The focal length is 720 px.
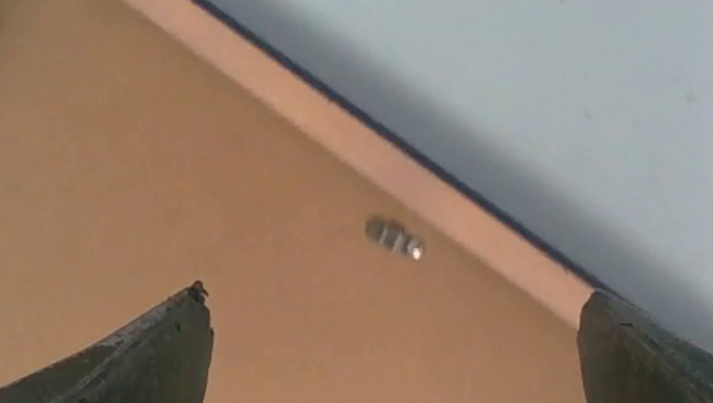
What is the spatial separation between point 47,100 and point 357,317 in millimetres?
160

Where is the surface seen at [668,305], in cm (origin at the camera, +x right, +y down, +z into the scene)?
(11.4, 3.8, 25.4)

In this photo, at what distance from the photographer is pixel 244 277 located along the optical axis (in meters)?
0.301

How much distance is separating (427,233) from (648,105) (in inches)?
3.64

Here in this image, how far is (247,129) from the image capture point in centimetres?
28.8

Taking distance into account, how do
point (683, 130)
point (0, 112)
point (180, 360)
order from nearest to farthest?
1. point (180, 360)
2. point (683, 130)
3. point (0, 112)

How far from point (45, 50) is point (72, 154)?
44mm

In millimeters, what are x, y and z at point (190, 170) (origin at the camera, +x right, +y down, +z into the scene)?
(-67, -12, 299)

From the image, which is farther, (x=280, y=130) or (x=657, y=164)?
(x=280, y=130)

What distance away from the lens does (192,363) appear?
0.443 feet

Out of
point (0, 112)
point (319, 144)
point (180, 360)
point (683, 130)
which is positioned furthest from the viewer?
point (0, 112)

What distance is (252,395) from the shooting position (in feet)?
1.014

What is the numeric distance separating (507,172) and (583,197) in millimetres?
29

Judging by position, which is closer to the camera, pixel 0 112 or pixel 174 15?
pixel 174 15

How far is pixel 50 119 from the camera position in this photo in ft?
1.029

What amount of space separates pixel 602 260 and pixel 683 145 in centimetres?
5.0

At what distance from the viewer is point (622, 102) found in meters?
0.247

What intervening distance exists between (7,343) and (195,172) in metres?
0.133

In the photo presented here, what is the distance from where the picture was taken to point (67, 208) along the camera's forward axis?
1.047 feet

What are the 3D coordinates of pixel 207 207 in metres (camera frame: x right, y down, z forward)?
(-0.061, 0.003, 0.300)

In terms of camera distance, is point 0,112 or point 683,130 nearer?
point 683,130

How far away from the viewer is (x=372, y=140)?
0.877ft

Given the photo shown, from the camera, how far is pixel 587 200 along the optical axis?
25.6 cm
